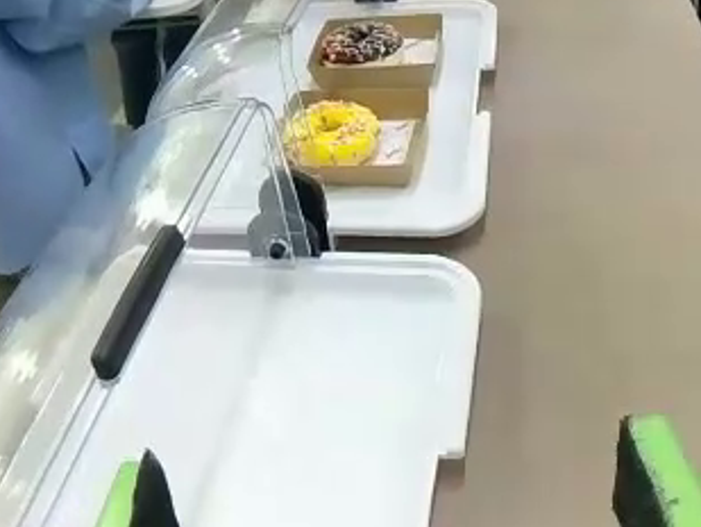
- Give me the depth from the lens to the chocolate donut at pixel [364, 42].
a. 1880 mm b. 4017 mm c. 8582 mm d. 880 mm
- d
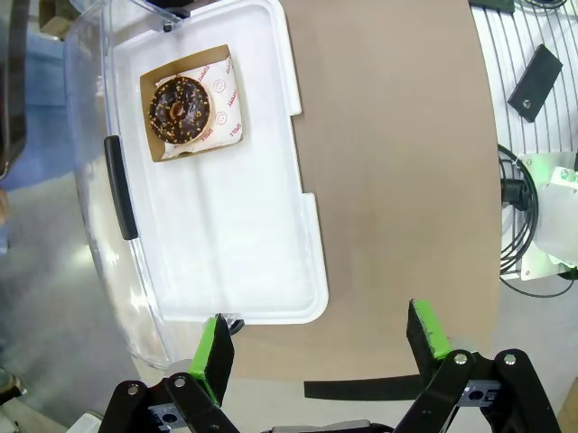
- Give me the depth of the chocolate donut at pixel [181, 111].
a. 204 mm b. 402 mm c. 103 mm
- b
